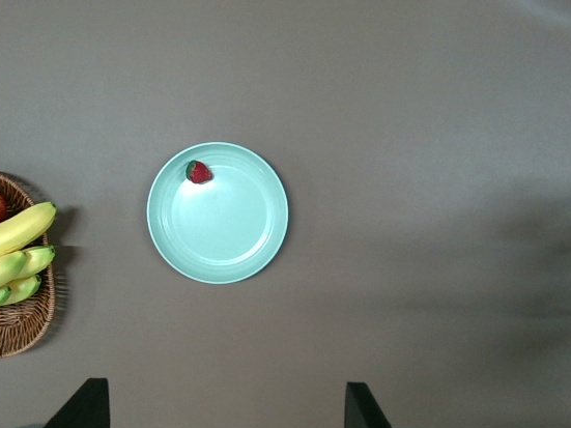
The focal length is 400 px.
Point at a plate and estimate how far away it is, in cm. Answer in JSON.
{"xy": [219, 230], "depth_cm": 58.3}
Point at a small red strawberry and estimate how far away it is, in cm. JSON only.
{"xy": [198, 173], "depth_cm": 54.9}
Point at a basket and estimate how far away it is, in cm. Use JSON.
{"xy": [2, 332], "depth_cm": 61.0}
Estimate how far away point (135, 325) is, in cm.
61.5
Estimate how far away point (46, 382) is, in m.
0.634
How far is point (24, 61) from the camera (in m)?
0.561
